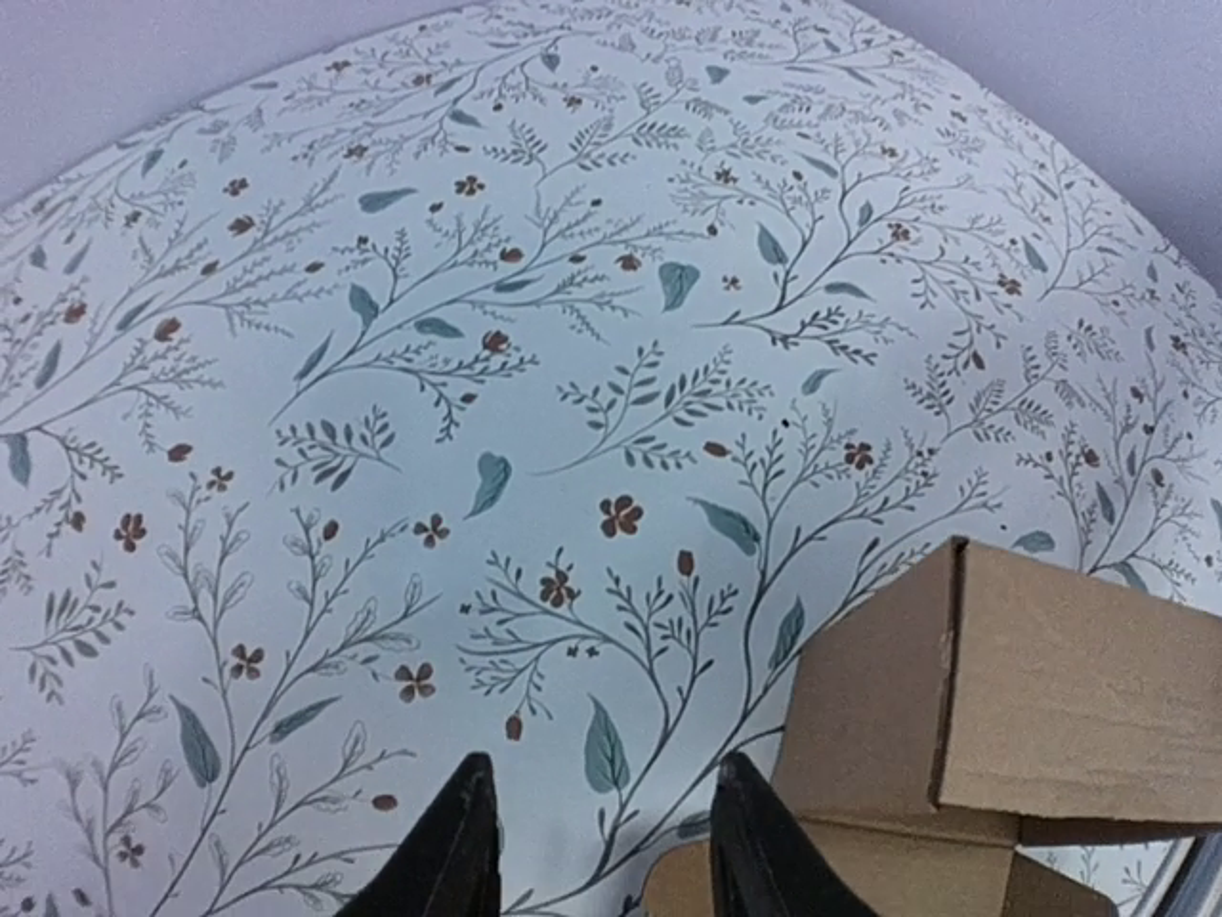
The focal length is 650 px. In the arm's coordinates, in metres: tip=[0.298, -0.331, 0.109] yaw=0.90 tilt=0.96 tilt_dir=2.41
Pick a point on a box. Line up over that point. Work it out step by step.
Box: at (993, 717)
Going straight down, the gripper lands at: (574, 788)
Error right in the picture ≈ 0.080 m
Error up in the picture ≈ 0.006 m
Picture right, in the arm's axes = (cos(yaw), sin(yaw)) = (cos(0.90), sin(0.90)) = (0.622, 0.783)
Picture up, in the arm's axes = (-sin(yaw), cos(yaw)) = (-0.783, 0.622)
Move = error right * picture right + error up * picture up = 0.080 * (0.622, 0.783) + 0.006 * (-0.783, 0.622) = (0.045, 0.066) m
Target = tip + move = (0.298, -0.331) + (0.045, 0.066) = (0.343, -0.265) m
Length of the move = sqrt(0.045^2 + 0.066^2) = 0.080 m
Lined up before moving (within 0.02 m)? 0.080 >= 0.02, so no
